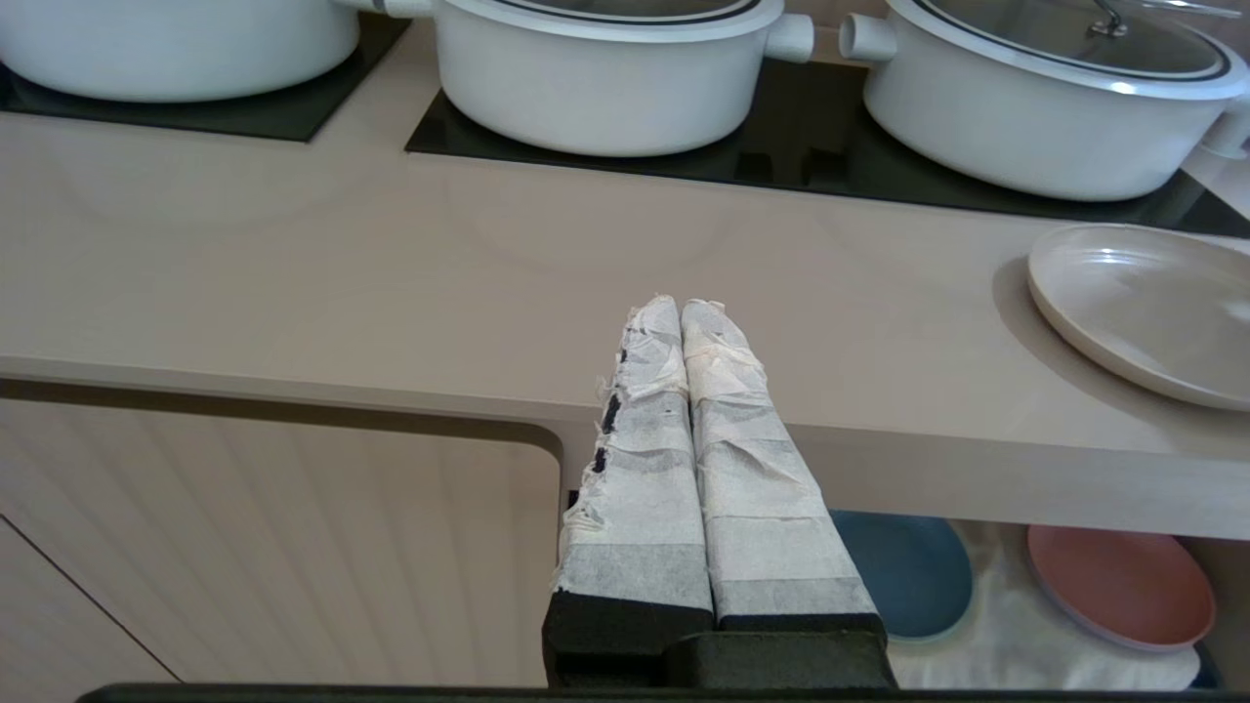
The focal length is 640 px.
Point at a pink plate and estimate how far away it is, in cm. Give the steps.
Position in the image: (1126, 582)
Endpoints: (1042, 584), (1212, 597)
Apparent size = sqrt((1212 - 1042)**2 + (597 - 584)**2) = 170 px
Actual size ~ 18.9 cm
Distance = focal length * actual size / apparent size = 640 * 18.9 / 170 = 71.2 cm
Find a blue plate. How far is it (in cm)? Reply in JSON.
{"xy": [909, 553], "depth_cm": 79.4}
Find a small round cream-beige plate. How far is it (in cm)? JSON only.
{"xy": [1139, 289], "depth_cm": 51.4}
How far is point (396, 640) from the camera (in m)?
0.581
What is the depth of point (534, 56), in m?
0.506
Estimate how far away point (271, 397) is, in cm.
36.4
